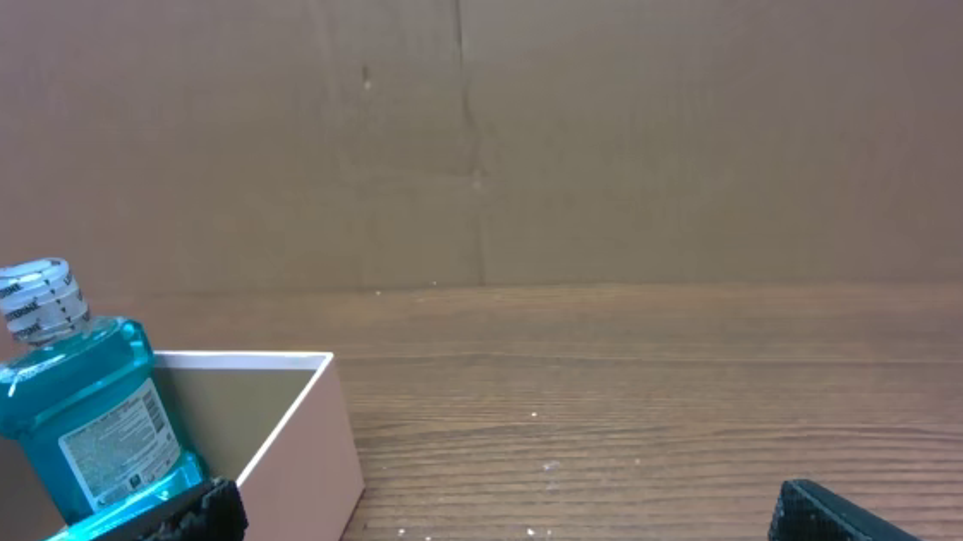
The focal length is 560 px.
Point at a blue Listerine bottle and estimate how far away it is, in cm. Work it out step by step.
Pixel: (71, 401)
Edge pixels: (12, 267), (128, 493)
Size in the image = √((128 - 12)² + (493 - 267)²) = 254 px
Physical size ≈ 13.0 cm
Depth = focal length × physical size / size in the image = 560 × 13.0 / 254 = 28.7 cm
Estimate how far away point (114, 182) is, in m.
0.632
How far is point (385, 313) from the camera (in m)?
0.595
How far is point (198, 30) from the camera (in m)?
0.548
